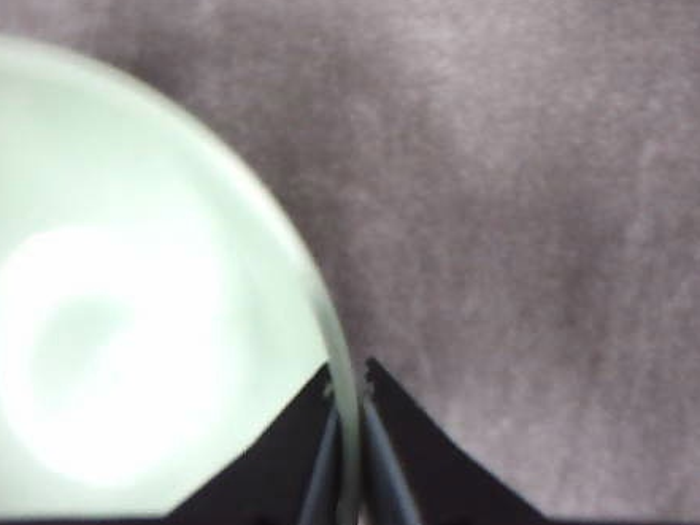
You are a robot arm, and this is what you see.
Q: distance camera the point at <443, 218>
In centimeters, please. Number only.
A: 16.8
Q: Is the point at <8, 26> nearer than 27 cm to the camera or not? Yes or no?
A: yes
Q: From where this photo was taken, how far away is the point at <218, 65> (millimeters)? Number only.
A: 185
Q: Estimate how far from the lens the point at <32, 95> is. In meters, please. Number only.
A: 0.142
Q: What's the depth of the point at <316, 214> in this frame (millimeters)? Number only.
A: 176
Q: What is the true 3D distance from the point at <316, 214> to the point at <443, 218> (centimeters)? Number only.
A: 3.1
